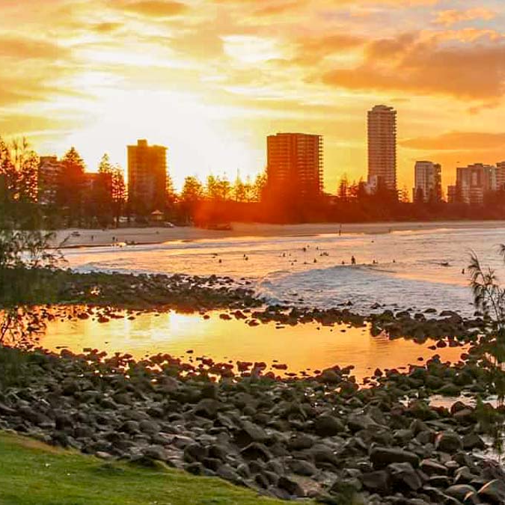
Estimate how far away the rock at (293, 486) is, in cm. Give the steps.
Edge pixels: (278, 478), (305, 496)
Actual size ≈ 39.8 cm
Size in the image = sqrt((305 - 278)^2 + (496 - 478)^2) = 32 px
Focal length ≈ 840 px
Depth = focal length * actual size / size in the image = 840 * 39.8 / 32 = 1044.8 cm
